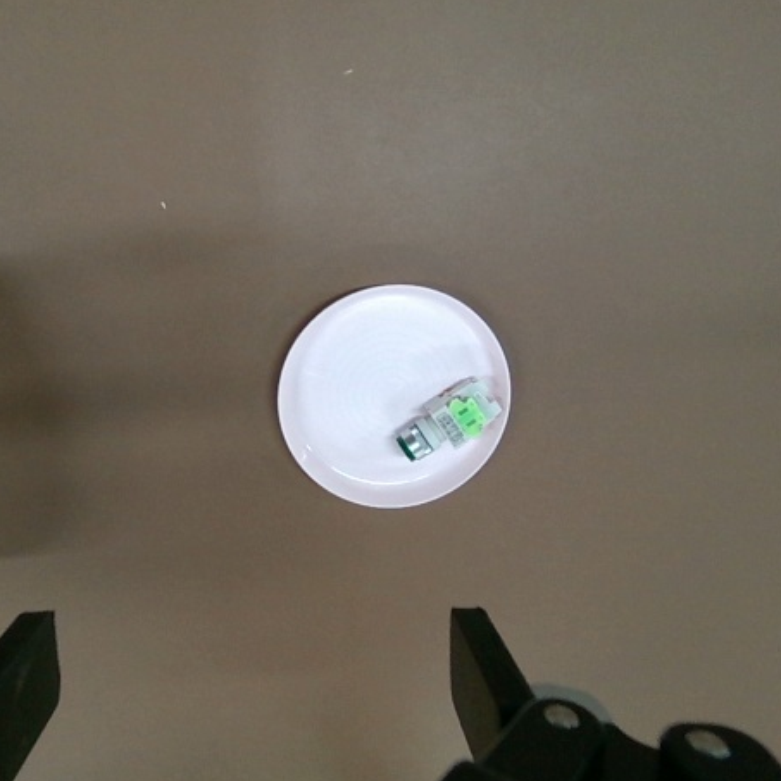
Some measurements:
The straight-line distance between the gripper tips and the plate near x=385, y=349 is 0.39 m.
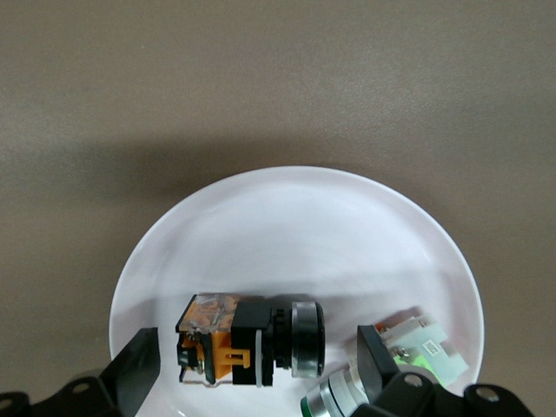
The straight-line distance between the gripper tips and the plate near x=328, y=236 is 0.06 m.
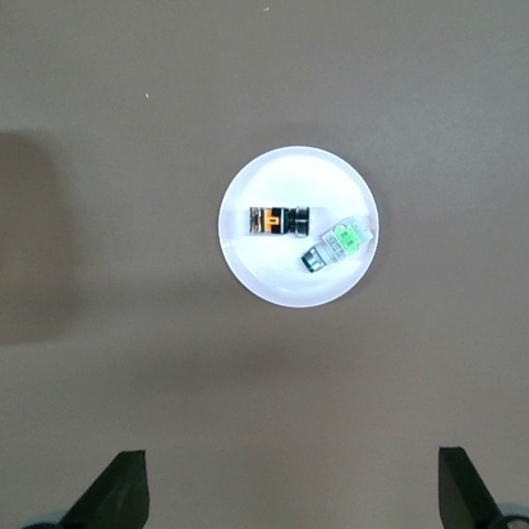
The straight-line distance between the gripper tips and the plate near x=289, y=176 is 0.45 m.
